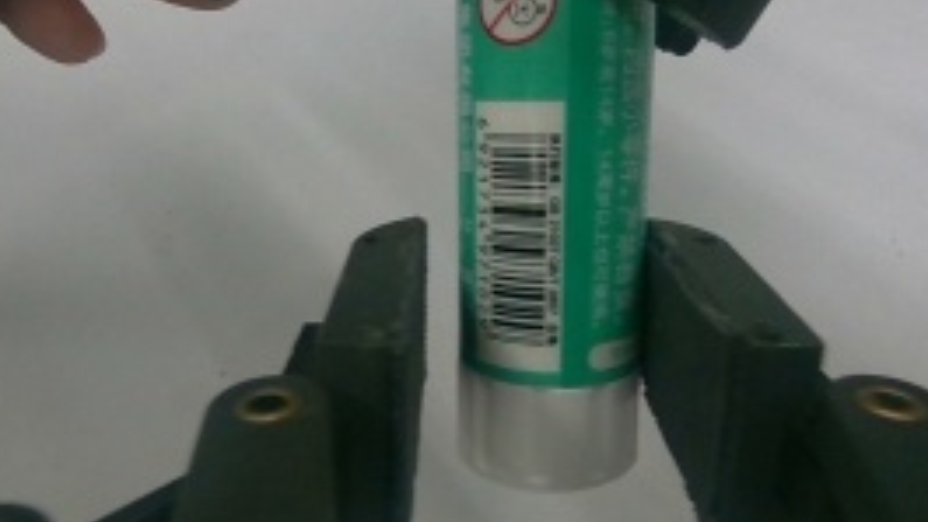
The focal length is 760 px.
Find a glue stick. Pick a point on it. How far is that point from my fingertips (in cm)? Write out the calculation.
Where the fingertips would meet: at (524, 295), depth ≈ 11.2 cm
Glue stick: at (555, 22), depth ≈ 8.3 cm
Ahead = object depth - fingertip depth = 8.3 - 11.2 = -2.9 cm
Right of the fingertips ≈ 0.1 cm
Down from the fingertips ≈ -3.2 cm
Total distance = sqrt(ahead^2 + right^2 + down^2) = sqrt((-2.9)^2 + 0.1^2 + (-3.2)^2) = 4.3 cm
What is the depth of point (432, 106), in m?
0.238
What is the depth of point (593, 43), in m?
0.082
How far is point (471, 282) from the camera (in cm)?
9.2
